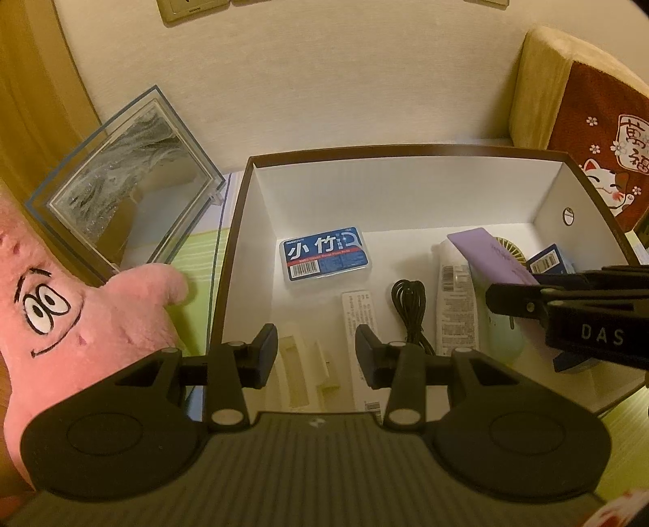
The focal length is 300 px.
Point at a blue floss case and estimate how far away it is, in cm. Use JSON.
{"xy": [327, 258], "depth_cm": 28.5}
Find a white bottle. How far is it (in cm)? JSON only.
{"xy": [456, 300], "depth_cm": 26.3}
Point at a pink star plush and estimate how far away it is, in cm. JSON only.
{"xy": [81, 316], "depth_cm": 15.3}
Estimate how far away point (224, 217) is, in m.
0.377
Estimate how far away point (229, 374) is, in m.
0.079
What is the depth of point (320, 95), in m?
0.366
